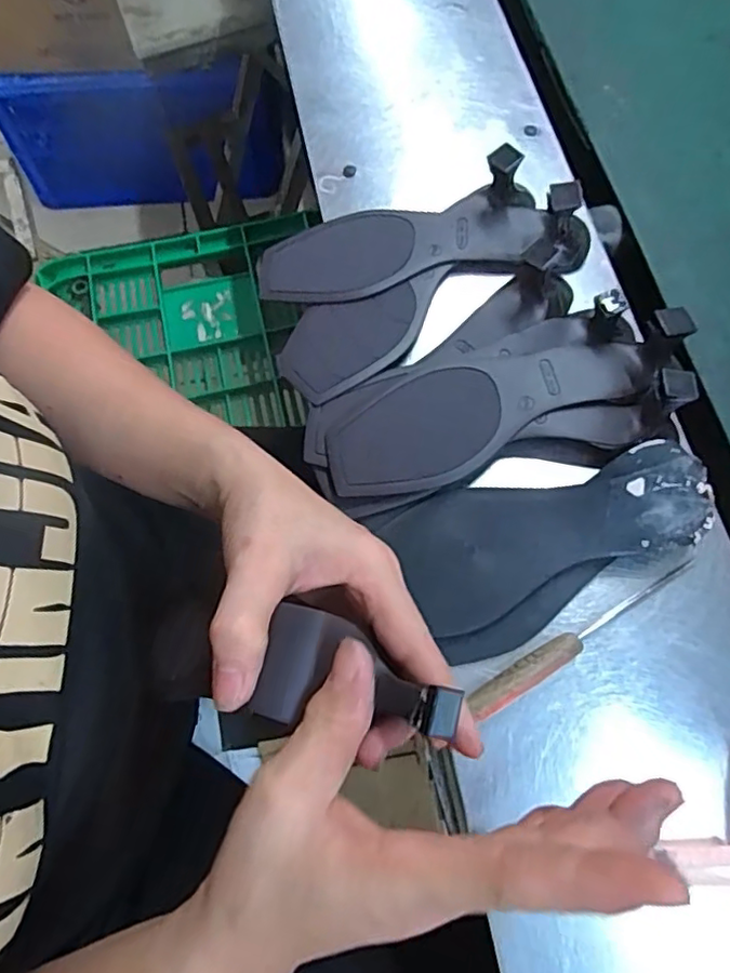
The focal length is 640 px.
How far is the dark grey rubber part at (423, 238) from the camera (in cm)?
45.6
